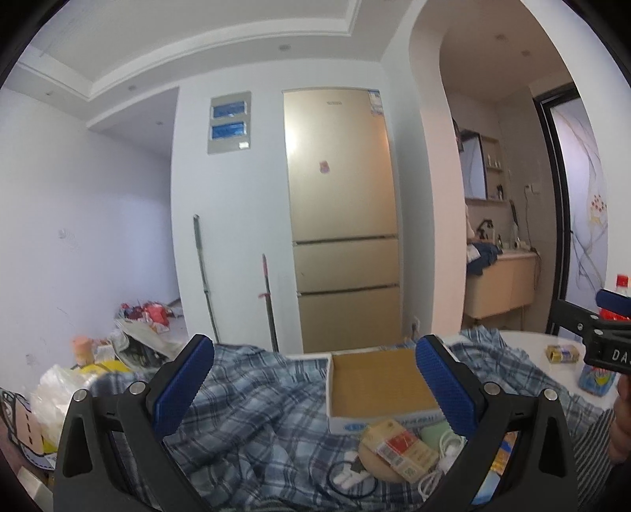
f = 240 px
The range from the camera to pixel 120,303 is 2225 millimeters.
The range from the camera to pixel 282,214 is 1607 millimeters.
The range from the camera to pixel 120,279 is 2254 millimeters.
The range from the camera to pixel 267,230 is 1617 millimeters.
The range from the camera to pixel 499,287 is 1285 millimeters.
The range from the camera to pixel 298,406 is 356 millimeters.
